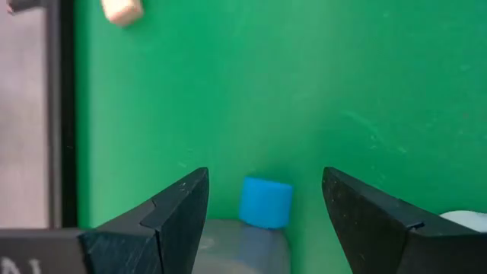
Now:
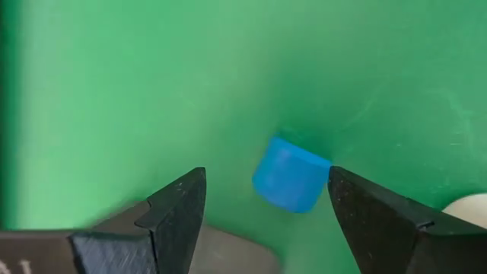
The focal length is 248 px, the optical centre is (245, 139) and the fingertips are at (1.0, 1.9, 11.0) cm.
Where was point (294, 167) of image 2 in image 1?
[269, 194]
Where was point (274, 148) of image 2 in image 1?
[248, 186]
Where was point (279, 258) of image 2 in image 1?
out of view
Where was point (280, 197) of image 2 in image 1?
[261, 217]
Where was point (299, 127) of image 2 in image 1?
[266, 168]
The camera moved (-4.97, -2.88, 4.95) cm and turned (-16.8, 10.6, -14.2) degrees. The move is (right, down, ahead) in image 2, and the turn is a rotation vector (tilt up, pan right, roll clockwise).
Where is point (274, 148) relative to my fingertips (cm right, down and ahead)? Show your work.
Same point in image 1: (248, 186)
Lens distortion: small
With the camera's turn undone = (248, 186) rotated by (16.8, -10.6, 14.2) degrees = (199, 107)
Parallax in x = 199 - 274 = -75 px
Pixels from centre = 199 - 245 = -46 px
Depth = (focal length * move right - pixels from centre * move ahead) / parallax = (248 * (-4.97) - (-46) * 4.95) / (-75) = (-1232.56 - (-227.7)) / (-75) = -1004.86 / (-75) = 13.4 cm
Right of the camera = (x - centre x) * depth / focal length = (274 - 245) * 13.4 / 248 = 1.6 cm
Down from the camera = (y - centre y) * depth / focal length = (148 - 139) * 13.4 / 248 = 0.5 cm
From the fingertips = (right, down, depth) - fingertips = (1.6, 0.5, 13.4) - (1.0, 1.9, 11.0) = (0.6, -1.4, 2.4) cm
Between the fingers? no
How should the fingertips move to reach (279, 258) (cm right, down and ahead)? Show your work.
Same point in image 1: out of view, so can't triangulate
Estimated depth: about 16.6 cm
Right of the camera = (x - centre x) * depth / focal length = (279 - 245) * 16.6 / 248 = 2.3 cm
Down from the camera = (y - centre y) * depth / focal length = (258 - 139) * 16.6 / 248 = 8.0 cm
From the fingertips = (right, down, depth) - fingertips = (2.3, 8.0, 16.6) - (1.0, 1.9, 11.0) = (1.3, 6.1, 5.6) cm
Between the fingers? no
